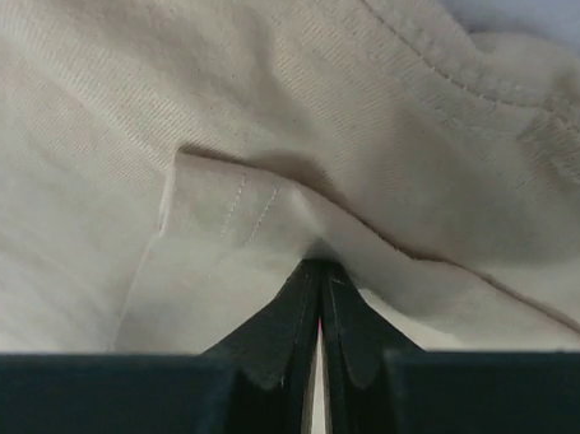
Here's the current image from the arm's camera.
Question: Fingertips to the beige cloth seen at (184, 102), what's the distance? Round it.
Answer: 6 cm.

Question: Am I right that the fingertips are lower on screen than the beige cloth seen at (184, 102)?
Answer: Yes.

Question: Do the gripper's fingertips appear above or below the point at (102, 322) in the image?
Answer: Above.

